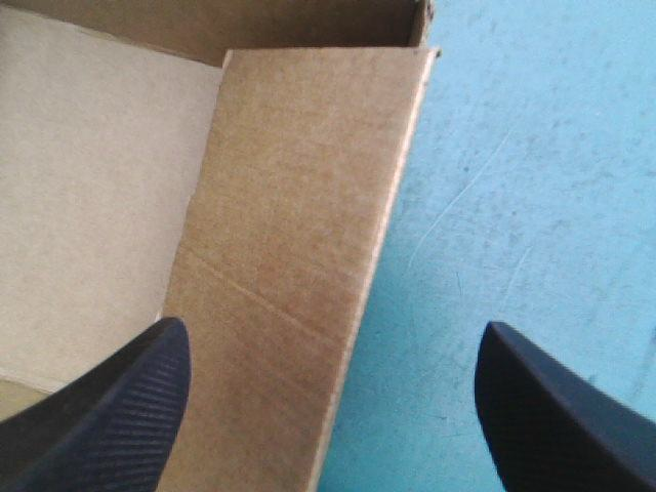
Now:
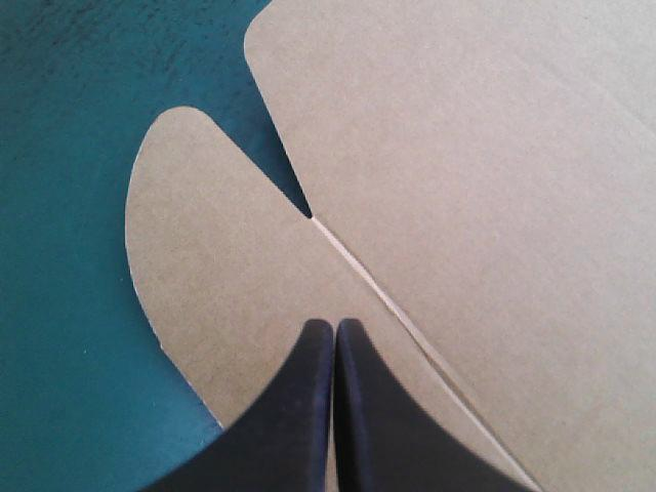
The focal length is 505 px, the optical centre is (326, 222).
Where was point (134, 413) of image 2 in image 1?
out of view
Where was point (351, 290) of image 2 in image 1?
out of view
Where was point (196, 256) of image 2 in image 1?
out of view
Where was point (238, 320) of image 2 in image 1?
out of view
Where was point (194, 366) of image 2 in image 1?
out of view
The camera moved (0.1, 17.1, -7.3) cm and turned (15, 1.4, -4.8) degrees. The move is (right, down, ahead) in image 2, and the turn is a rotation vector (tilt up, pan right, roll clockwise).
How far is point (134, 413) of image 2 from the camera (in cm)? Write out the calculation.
In image 1: out of view, so can't triangulate
Depth by eye: about 24.7 cm
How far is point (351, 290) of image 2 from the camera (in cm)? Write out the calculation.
In image 1: out of view, so can't triangulate
Depth by eye: about 26.8 cm
